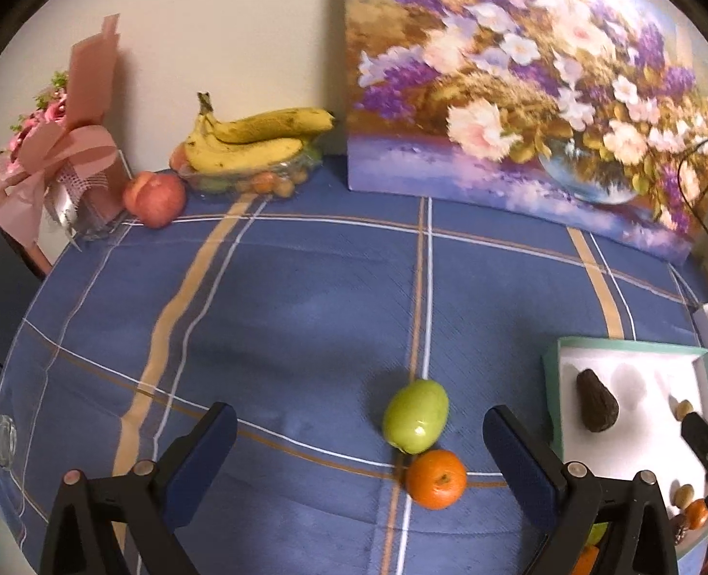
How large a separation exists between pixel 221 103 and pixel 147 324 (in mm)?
329

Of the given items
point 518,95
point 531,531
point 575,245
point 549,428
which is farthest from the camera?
point 575,245

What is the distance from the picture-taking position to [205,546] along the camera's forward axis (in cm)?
12.9

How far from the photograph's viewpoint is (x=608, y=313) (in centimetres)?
22.2

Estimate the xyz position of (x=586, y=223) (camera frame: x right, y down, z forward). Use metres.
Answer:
(0.307, -0.095, 0.301)

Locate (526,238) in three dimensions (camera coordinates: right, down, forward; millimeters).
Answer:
(195, -61, 295)

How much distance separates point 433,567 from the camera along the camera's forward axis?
0.121 metres

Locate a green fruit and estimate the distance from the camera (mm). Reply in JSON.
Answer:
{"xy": [417, 416], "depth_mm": 161}

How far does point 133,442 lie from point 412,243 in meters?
0.321

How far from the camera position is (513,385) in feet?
0.645

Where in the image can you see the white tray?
(640, 364)

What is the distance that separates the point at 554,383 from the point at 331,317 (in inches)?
7.30

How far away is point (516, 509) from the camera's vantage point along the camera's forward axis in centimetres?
14.0

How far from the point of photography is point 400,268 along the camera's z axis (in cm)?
27.0

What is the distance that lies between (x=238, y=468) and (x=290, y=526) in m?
0.056

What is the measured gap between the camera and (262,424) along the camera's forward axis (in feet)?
0.622

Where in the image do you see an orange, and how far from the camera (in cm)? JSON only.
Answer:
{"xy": [436, 479], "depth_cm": 13.9}

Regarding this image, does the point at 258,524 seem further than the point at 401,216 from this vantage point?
No

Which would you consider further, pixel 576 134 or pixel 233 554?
pixel 576 134

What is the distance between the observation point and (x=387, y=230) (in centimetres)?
30.3
